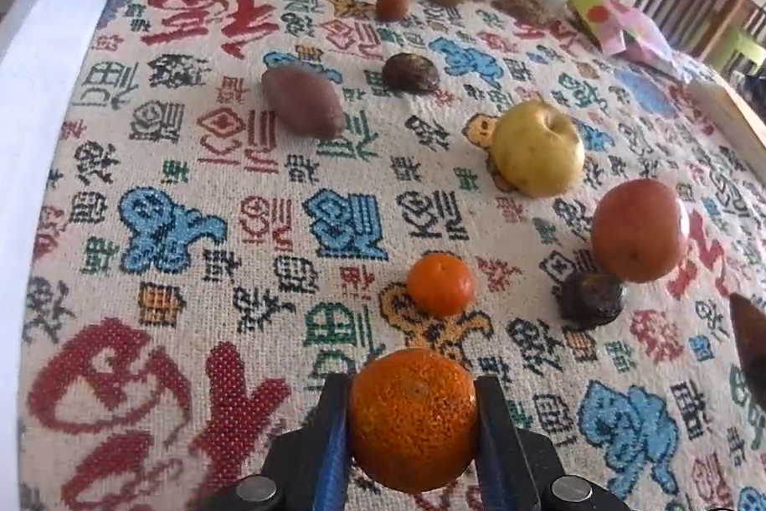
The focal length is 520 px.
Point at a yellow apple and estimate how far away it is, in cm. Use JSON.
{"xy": [537, 148], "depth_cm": 32.6}
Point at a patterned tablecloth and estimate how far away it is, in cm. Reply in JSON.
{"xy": [215, 240], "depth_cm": 25.3}
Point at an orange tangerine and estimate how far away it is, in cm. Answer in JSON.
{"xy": [413, 420], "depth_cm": 10.2}
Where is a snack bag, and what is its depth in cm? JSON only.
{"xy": [621, 27], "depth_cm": 58.0}
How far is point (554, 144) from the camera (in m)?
0.33
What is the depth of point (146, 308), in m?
0.22
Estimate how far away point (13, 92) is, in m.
0.17
